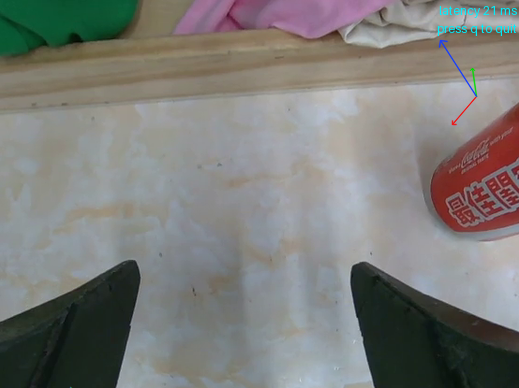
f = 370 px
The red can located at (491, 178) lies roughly 6 in from the fingertips.
